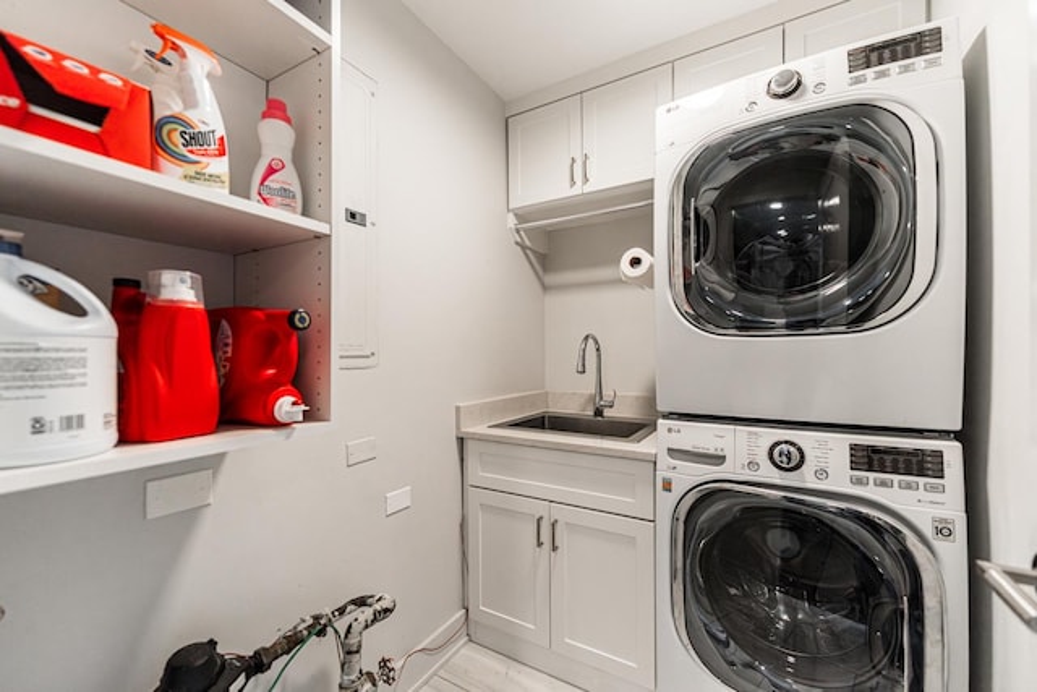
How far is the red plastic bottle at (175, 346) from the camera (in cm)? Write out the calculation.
Endpoints: (170, 269), (168, 441)
Physical size ≈ 28.6 cm
Size in the image = √((170 − 168)² + (441 − 269)²) = 172 px
Focal length ≈ 410 px
Depth = focal length × physical size ÷ size in the image = 410 × 28.6 ÷ 172 = 68.2 cm
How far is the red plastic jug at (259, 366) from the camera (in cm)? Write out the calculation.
Endpoints: (261, 307), (261, 426)
Physical size ≈ 24.1 cm
Size in the image = 426 − 307 = 119 px
Depth = focal length × physical size ÷ size in the image = 410 × 24.1 ÷ 119 = 83.0 cm
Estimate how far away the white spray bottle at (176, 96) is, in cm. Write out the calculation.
Endpoints: (173, 28), (188, 182)
Physical size ≈ 26.8 cm
Size in the image = √((188 − 173)² + (182 − 28)²) = 155 px
Depth = focal length × physical size ÷ size in the image = 410 × 26.8 ÷ 155 = 70.9 cm
